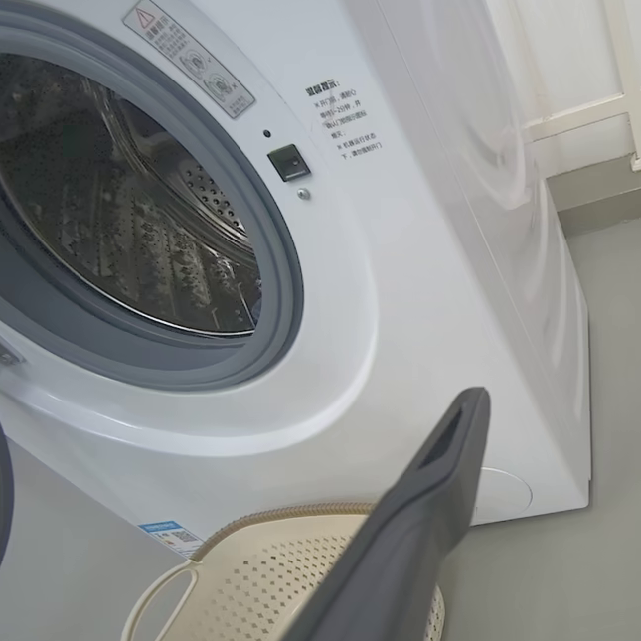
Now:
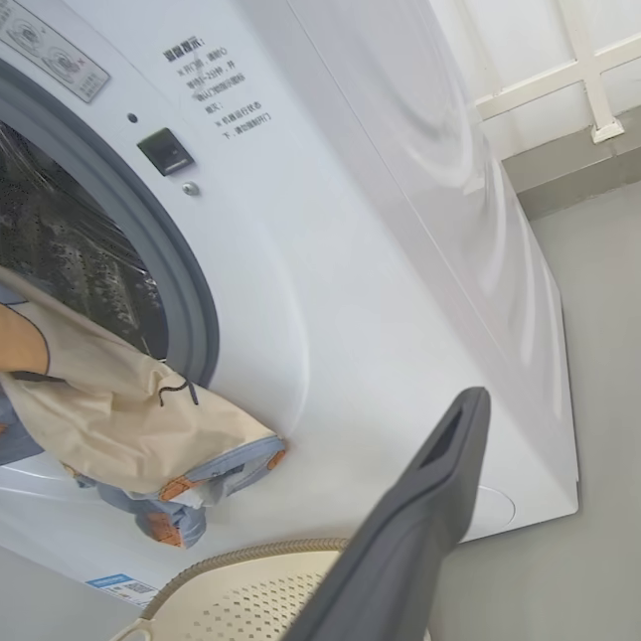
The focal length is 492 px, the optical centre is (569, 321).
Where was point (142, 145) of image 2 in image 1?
[271, 155]
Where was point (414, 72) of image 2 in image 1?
[485, 106]
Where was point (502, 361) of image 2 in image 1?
[535, 361]
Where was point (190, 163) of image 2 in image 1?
[307, 173]
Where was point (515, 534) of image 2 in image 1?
[530, 521]
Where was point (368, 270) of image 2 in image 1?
[438, 273]
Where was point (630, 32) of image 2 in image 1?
out of view
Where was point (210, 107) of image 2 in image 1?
[335, 134]
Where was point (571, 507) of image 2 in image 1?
[583, 502]
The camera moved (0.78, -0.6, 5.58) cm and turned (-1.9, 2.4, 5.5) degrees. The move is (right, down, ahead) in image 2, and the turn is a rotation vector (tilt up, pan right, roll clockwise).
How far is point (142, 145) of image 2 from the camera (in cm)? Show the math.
Same point in image 1: (271, 155)
Lens distortion: too large to triangulate
Estimated depth ≈ 25.9 cm
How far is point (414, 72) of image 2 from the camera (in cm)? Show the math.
Same point in image 1: (485, 106)
Lens distortion: small
Without the rotation = (485, 106) rotated by (1.9, -2.4, -5.5) degrees = (441, 95)
Parallax in x = 441 − 414 = 27 px
Pixels from centre = 441 − 569 = -128 px
Depth = (focal length × move right − pixels from centre × move ahead) / parallax = (492 × 0.78 − (-128) × 5.58) / 27 = (383.76 − (-714.24)) / 27 = 1098 / 27 = 40.7 cm
